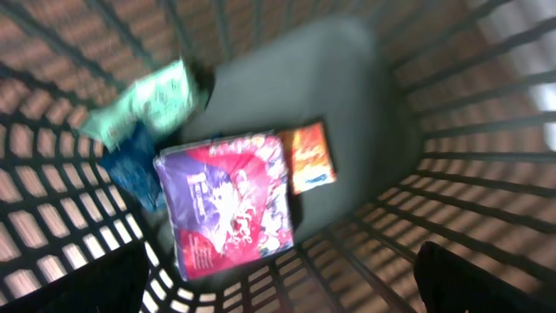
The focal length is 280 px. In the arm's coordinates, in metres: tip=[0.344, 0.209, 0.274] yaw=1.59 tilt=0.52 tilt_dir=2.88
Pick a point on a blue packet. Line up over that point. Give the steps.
Blue packet: at (126, 163)
Going straight down, the gripper lands at: (248, 198)
Gap right in the image: about -0.113 m
Gap up in the image: about 0.032 m
Image right, in the arm's axes = (cos(yaw), sin(yaw)) = (cos(1.59), sin(1.59)) = (-0.019, 1.000)
Image up, in the arm's axes = (-sin(yaw), cos(yaw)) = (-1.000, -0.019)
Move = gap right * image right + gap up * image up = -0.113 * (-0.019, 1.000) + 0.032 * (-1.000, -0.019) = (-0.030, -0.114) m
New position = tip + move = (0.344, 0.209) + (-0.030, -0.114) = (0.314, 0.095) m
Length of the move = sqrt((-0.030)^2 + (-0.114)^2) = 0.118 m
Already lined up (within 0.02 m)? 0.118 >= 0.02, so no
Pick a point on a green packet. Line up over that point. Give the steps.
Green packet: at (162, 98)
Going straight down, the gripper lands at: (248, 198)
Gap right in the image: about -0.086 m
Gap up in the image: about 0.098 m
Image right, in the arm's axes = (cos(yaw), sin(yaw)) = (cos(1.59), sin(1.59)) = (-0.019, 1.000)
Image up, in the arm's axes = (-sin(yaw), cos(yaw)) = (-1.000, -0.019)
Move = gap right * image right + gap up * image up = -0.086 * (-0.019, 1.000) + 0.098 * (-1.000, -0.019) = (-0.096, -0.088) m
New position = tip + move = (0.344, 0.209) + (-0.096, -0.088) = (0.248, 0.121) m
Length of the move = sqrt((-0.096)^2 + (-0.088)^2) = 0.130 m
Already lined up (within 0.02 m)? 0.130 >= 0.02, so no
